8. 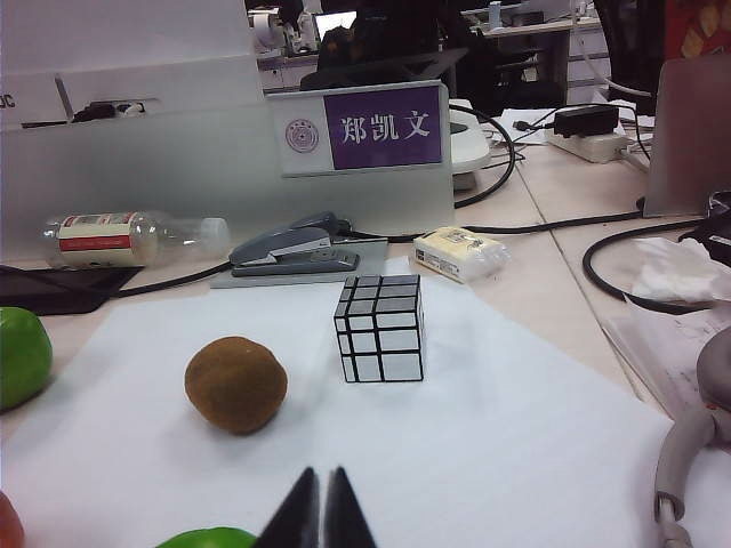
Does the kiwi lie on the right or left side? left
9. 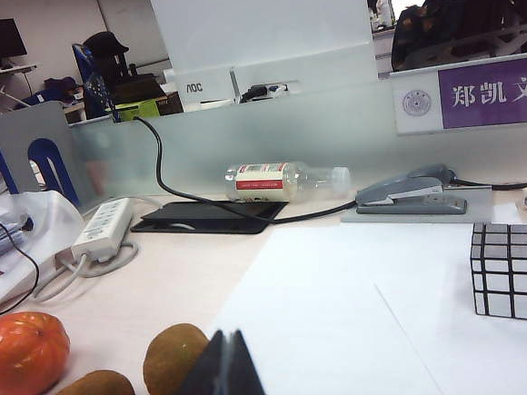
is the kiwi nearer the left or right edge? left
